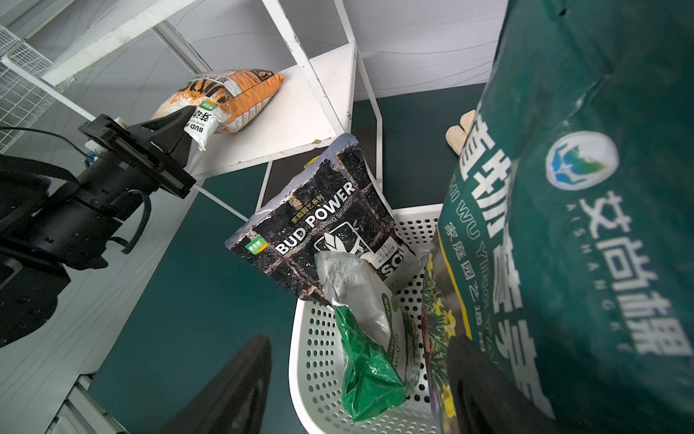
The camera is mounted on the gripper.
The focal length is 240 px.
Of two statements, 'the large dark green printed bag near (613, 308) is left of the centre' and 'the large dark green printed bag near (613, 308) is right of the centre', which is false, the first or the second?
the first

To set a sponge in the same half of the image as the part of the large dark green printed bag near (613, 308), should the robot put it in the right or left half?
right

